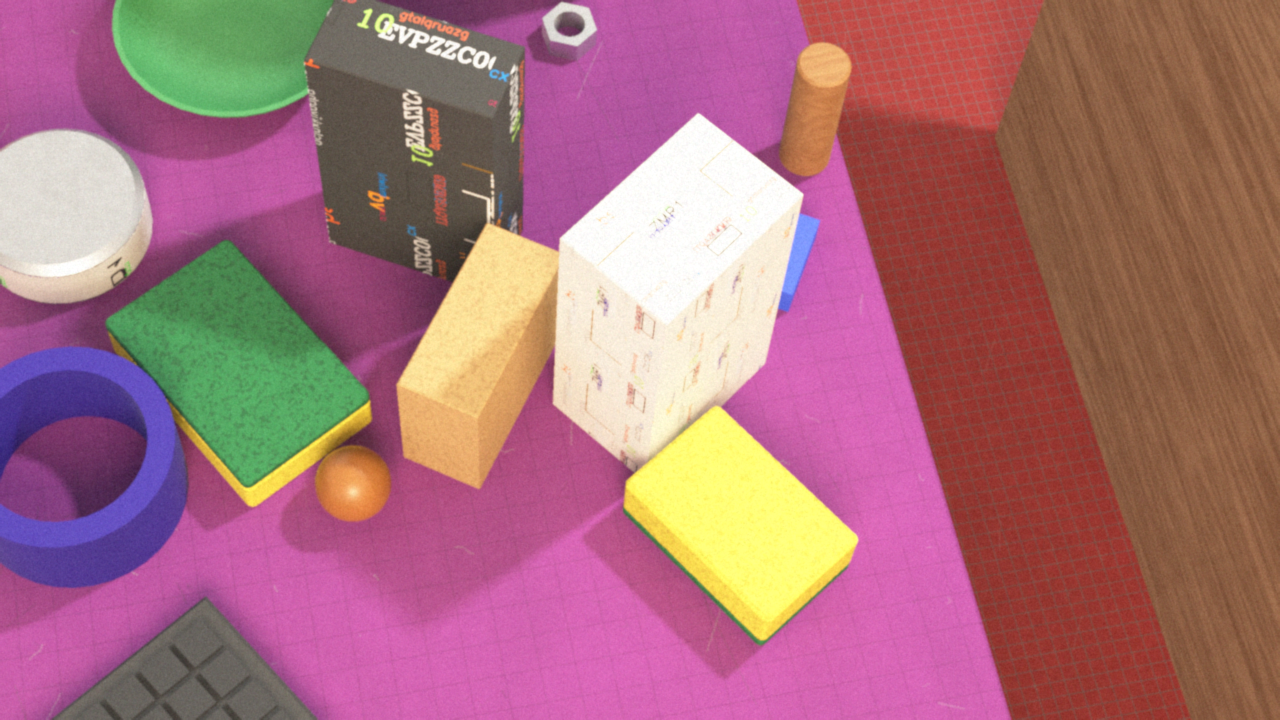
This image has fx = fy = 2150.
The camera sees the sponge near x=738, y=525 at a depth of 988 millimetres.
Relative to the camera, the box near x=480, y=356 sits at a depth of 971 millimetres.
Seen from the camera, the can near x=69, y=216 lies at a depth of 1043 millimetres.
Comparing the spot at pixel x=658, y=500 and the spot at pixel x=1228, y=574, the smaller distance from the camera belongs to the spot at pixel x=658, y=500.
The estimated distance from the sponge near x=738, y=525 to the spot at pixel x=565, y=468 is 96 millimetres.
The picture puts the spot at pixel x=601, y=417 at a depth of 1015 millimetres.
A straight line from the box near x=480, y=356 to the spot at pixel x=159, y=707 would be 210 millimetres long.
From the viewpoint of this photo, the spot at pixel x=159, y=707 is 950 millimetres away.
